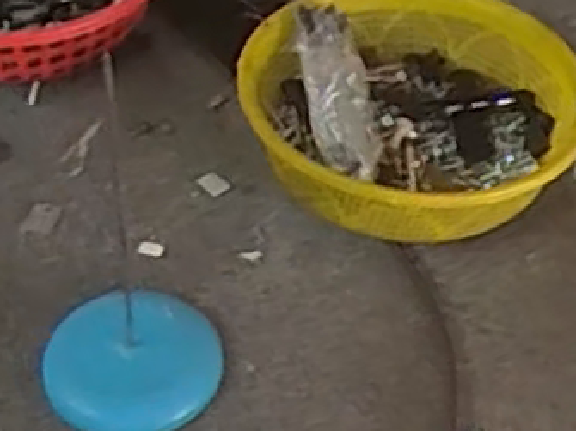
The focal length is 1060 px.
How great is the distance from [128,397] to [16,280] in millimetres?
99

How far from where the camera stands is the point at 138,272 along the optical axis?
56.4 centimetres

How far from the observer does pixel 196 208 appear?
0.601 meters

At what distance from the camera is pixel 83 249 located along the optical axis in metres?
0.572

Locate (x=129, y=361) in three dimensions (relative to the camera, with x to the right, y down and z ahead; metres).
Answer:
(-0.076, 0.070, 0.512)

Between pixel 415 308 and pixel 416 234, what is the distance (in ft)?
0.129

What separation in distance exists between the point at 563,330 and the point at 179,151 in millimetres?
241

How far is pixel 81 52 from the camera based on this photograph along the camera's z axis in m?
0.637

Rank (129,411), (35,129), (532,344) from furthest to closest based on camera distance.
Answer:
(35,129), (532,344), (129,411)

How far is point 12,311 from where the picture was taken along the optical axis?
0.537 m

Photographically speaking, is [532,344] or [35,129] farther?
[35,129]

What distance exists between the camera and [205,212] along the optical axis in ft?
1.970

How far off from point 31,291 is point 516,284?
259 mm

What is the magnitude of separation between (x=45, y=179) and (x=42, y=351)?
127mm

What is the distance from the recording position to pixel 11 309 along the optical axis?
53.9cm

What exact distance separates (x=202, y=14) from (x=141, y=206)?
19.2cm

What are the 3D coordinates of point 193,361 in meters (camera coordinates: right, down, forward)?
(-0.046, 0.071, 0.521)

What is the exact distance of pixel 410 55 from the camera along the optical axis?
0.681 meters

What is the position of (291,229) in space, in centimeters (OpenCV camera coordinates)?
(0.2, 0.8, 59.2)

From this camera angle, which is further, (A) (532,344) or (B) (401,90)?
(B) (401,90)

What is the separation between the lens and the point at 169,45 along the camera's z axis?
0.708 m

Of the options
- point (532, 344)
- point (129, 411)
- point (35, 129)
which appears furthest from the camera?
point (35, 129)

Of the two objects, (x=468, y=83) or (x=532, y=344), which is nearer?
(x=532, y=344)
